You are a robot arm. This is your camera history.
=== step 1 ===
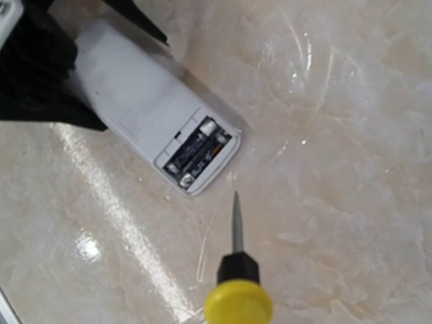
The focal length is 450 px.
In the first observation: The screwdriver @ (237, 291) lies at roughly 0.115 m from the camera.
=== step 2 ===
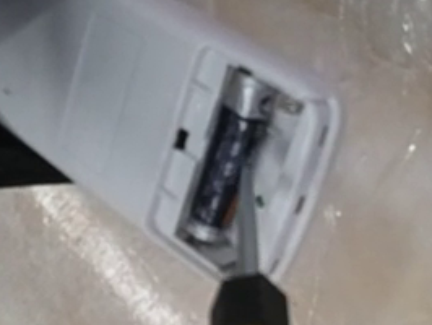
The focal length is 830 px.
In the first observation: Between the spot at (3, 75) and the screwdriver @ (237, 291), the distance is 0.127 m.
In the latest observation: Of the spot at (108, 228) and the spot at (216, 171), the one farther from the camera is the spot at (108, 228).
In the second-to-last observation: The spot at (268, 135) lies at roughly 0.290 m from the camera.
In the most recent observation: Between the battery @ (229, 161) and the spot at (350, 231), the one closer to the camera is the battery @ (229, 161).
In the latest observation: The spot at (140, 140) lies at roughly 0.197 m from the camera.
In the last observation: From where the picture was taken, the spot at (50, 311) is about 0.342 m away.
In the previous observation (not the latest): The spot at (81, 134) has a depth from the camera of 0.314 m.
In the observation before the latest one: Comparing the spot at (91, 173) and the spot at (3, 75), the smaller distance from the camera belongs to the spot at (3, 75).
